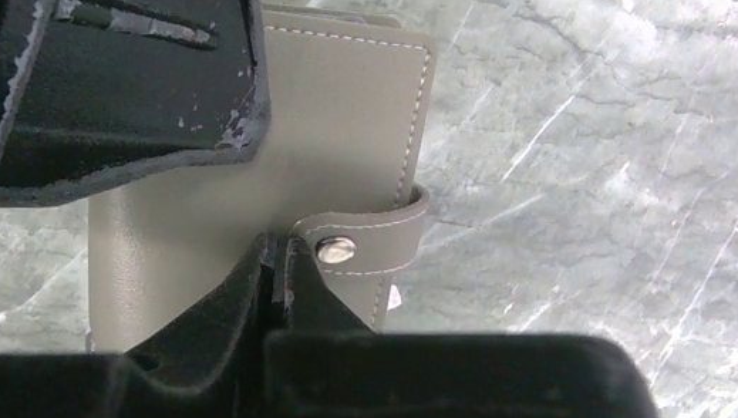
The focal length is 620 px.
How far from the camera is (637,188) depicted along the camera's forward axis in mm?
205

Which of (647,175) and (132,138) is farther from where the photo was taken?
(647,175)

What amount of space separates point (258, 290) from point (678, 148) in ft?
0.50

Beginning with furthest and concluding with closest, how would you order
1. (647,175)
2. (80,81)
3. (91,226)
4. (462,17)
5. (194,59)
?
(647,175) → (462,17) → (91,226) → (194,59) → (80,81)

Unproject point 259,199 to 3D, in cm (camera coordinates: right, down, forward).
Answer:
(-2.7, -0.2, 14.8)

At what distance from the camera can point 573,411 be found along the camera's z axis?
0.112 ft

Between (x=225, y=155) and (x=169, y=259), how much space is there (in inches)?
1.58

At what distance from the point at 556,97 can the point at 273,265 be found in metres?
0.10

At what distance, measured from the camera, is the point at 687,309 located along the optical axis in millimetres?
235

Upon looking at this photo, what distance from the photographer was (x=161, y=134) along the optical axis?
0.328ft

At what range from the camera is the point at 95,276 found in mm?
146

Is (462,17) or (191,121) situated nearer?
(191,121)

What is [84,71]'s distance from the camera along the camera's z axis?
7.8 centimetres

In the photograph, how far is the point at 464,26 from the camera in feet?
0.54

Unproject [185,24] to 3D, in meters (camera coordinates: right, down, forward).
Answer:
(-0.029, -0.029, 0.093)

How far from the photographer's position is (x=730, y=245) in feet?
0.75

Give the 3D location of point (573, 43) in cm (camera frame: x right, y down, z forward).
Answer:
(5.7, -4.6, 17.6)

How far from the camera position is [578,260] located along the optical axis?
20.9cm

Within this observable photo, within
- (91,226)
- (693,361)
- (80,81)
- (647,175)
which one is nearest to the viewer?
(80,81)

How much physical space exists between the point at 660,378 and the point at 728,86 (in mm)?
112

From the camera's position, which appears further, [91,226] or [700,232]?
[700,232]

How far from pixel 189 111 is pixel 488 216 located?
11.1 centimetres

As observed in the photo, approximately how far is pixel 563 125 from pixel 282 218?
90mm
